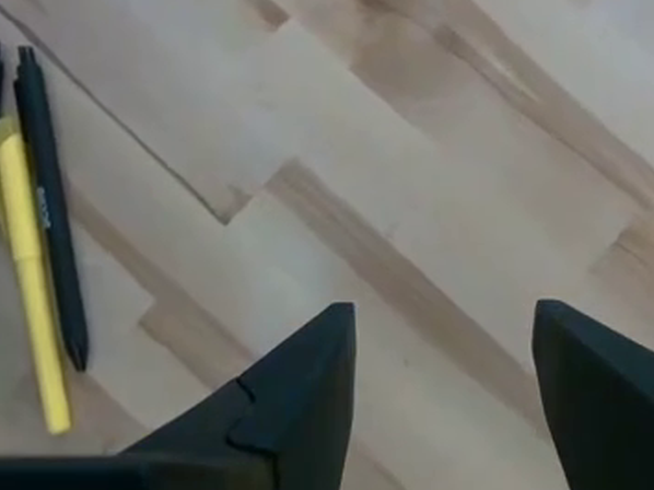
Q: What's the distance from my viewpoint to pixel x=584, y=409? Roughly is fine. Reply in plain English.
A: From the viewpoint of this photo, pixel x=584, y=409 is 3 inches away.
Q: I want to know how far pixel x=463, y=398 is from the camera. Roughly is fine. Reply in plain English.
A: Relative to the camera, pixel x=463, y=398 sits at a depth of 10 inches.
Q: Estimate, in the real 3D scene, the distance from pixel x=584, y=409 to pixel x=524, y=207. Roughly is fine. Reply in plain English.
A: The distance separating pixel x=584, y=409 and pixel x=524, y=207 is roughly 7 inches.
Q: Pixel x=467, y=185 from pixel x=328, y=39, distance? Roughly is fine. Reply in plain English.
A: The distance from pixel x=467, y=185 to pixel x=328, y=39 is 3 inches.
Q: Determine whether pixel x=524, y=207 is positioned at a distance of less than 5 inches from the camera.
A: no
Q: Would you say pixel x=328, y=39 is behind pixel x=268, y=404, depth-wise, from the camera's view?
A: yes
